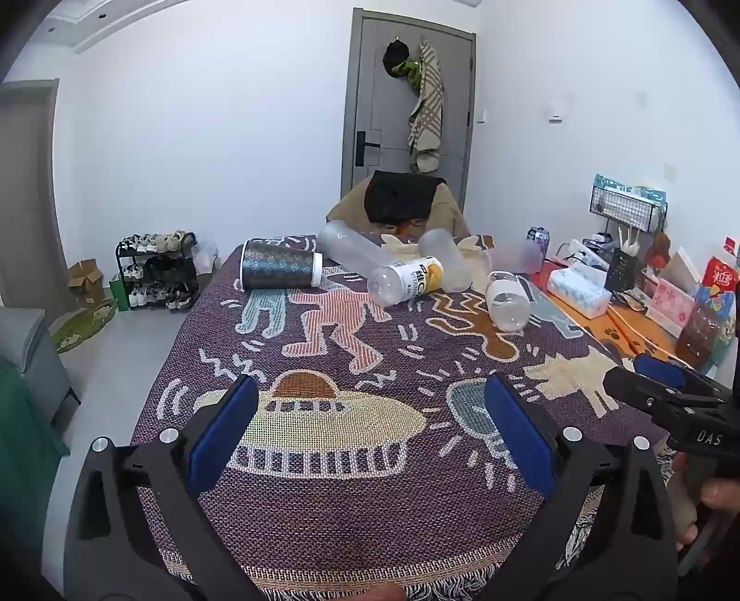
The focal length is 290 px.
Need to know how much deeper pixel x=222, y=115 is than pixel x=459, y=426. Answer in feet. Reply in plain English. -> Compared with pixel x=459, y=426, pixel x=222, y=115 is farther from the lens by 3.6 feet.
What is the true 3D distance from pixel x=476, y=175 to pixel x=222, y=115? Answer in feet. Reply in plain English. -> The distance from pixel x=476, y=175 to pixel x=222, y=115 is 5.7 feet.
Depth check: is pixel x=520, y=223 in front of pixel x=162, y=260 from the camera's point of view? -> yes
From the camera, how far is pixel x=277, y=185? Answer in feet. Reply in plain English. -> The camera is separated from pixel x=277, y=185 by 5.5 feet.
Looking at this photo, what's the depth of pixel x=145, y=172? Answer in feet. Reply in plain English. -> The photo places pixel x=145, y=172 at a depth of 4.5 feet.
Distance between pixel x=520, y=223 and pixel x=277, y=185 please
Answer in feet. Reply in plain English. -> The distance from pixel x=520, y=223 to pixel x=277, y=185 is 4.8 feet.
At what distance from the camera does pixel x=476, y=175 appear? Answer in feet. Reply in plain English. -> Pixel x=476, y=175 appears at a camera distance of 5.7 feet.
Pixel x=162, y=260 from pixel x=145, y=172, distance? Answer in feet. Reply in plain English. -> The segment joining pixel x=162, y=260 and pixel x=145, y=172 has a length of 2.1 feet.
